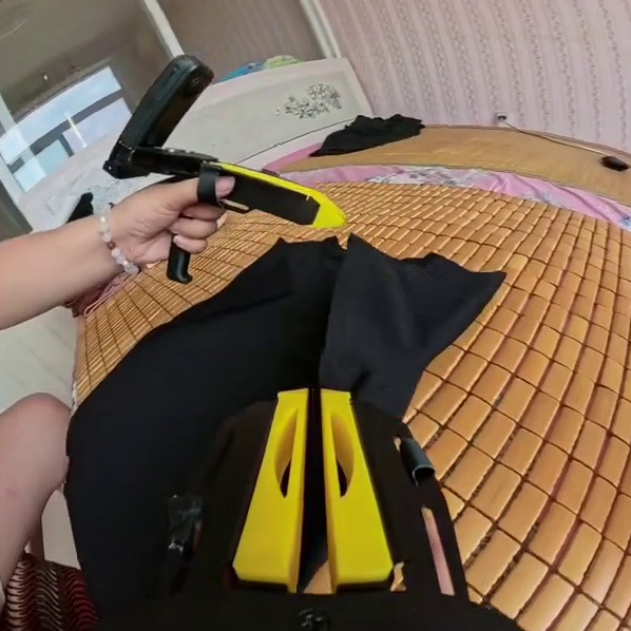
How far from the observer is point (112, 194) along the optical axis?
988mm

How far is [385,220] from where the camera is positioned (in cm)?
49.3

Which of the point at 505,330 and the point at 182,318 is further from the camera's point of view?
the point at 182,318

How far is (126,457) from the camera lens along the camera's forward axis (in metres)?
0.248

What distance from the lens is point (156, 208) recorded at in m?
0.234

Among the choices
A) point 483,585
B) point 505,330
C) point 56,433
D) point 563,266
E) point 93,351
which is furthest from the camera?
point 93,351

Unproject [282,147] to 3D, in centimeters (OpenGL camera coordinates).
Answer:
(-15.5, 82.6, -135.4)

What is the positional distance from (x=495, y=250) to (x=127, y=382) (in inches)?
20.02

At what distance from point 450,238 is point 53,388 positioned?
1.695 metres

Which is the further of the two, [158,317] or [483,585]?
[158,317]

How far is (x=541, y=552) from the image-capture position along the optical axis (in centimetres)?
9.8

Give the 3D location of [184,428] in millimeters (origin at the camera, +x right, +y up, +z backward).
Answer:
(-129, -104, -253)

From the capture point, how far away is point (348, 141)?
1.214 metres

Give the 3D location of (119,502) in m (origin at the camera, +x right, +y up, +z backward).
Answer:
(-0.193, -0.167, -0.207)

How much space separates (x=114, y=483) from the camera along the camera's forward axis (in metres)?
0.226

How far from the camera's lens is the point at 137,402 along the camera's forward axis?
1.000 feet

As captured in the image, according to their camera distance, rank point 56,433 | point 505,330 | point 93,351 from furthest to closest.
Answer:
point 93,351 > point 56,433 > point 505,330

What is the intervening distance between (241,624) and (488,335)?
0.270m

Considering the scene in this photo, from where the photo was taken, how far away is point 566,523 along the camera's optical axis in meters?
0.105

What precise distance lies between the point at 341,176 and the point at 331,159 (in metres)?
0.357

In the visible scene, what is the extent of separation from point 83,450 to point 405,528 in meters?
0.412

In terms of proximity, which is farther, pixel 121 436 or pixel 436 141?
pixel 436 141

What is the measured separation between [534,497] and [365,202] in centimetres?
59.0
